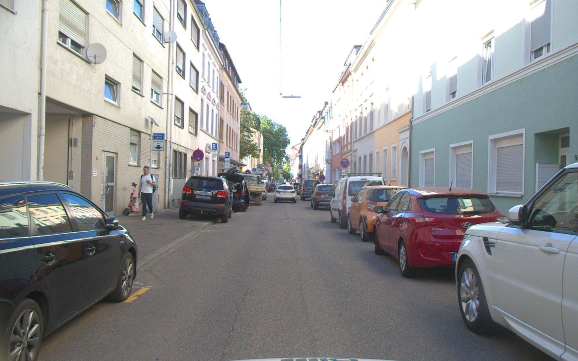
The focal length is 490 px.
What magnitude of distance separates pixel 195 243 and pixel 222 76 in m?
35.6

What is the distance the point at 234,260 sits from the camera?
9.50m

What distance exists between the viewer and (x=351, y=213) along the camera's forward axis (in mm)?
15112

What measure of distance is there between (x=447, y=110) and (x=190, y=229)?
408 inches

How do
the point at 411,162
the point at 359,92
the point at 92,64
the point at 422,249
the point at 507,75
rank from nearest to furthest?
the point at 422,249
the point at 507,75
the point at 92,64
the point at 411,162
the point at 359,92

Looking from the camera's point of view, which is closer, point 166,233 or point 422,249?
point 422,249

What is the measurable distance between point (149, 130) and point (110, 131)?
15.4 feet

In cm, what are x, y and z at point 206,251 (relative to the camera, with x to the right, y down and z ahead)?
(-193, 155, 1075)

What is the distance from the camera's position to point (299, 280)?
296 inches

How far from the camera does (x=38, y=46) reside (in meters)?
11.4

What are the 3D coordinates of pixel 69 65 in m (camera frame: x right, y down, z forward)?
(-6.06, -2.89, 13.13)

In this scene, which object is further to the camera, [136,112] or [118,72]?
[136,112]

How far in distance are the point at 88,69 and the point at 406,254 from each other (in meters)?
11.0

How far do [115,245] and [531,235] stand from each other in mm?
4457

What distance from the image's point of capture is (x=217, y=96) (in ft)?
140

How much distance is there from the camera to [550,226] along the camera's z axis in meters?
4.00

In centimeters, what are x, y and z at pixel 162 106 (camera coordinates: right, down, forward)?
(-637, -330, 2364)

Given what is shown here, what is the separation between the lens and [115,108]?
663 inches

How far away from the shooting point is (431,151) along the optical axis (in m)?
20.1

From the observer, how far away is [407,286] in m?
7.53

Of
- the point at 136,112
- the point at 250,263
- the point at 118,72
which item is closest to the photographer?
the point at 250,263

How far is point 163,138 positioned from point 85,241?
16761 millimetres

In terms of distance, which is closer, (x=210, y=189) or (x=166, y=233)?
(x=166, y=233)
